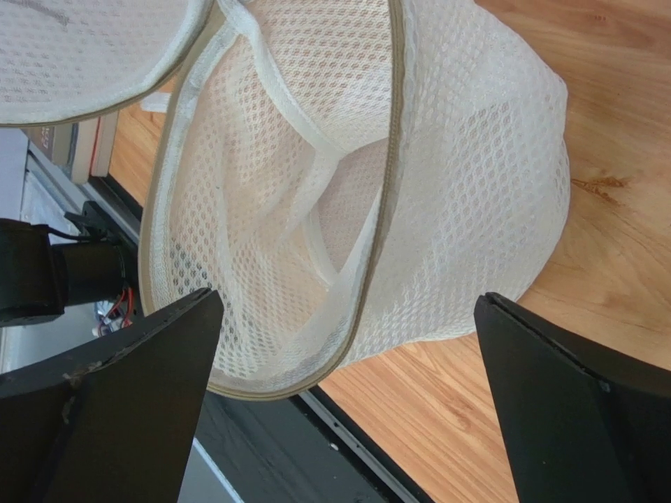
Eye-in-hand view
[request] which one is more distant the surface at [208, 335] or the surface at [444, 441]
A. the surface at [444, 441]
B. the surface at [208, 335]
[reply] A
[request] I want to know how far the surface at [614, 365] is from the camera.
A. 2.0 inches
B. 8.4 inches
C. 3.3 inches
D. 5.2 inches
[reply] C
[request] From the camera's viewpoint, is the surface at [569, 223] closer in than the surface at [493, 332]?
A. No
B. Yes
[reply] A
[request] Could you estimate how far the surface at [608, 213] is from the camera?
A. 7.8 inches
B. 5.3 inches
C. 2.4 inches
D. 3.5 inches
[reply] A
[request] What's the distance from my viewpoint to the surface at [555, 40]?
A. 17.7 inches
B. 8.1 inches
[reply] B
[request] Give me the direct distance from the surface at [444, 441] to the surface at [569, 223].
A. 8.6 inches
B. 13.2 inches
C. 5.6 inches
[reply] C
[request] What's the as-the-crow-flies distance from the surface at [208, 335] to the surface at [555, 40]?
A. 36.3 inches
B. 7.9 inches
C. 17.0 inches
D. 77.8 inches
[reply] B
